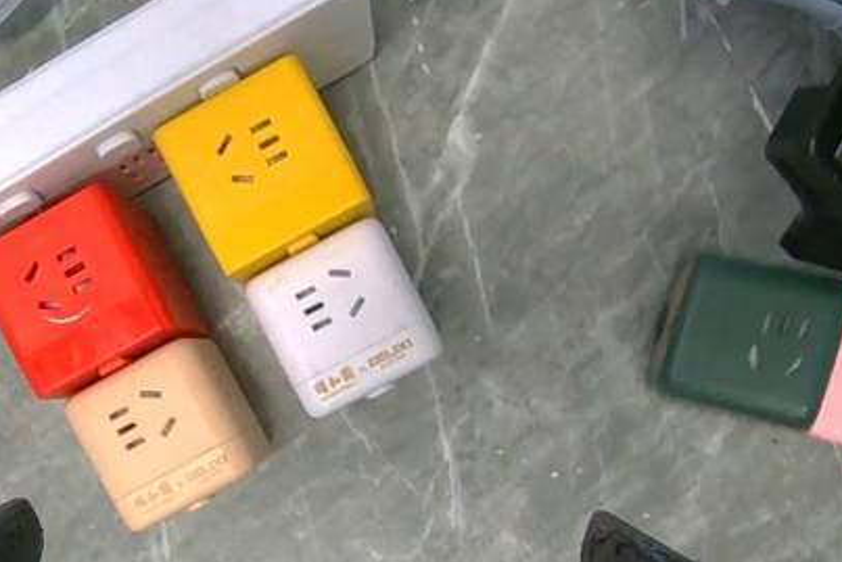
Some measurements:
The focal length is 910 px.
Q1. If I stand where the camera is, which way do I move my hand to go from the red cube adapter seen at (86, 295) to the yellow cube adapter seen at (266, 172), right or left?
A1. right

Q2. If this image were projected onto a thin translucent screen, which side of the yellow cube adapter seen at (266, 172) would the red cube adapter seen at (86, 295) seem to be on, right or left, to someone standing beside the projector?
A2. left

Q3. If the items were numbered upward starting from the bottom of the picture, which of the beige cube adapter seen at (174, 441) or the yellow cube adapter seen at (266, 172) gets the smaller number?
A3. the beige cube adapter

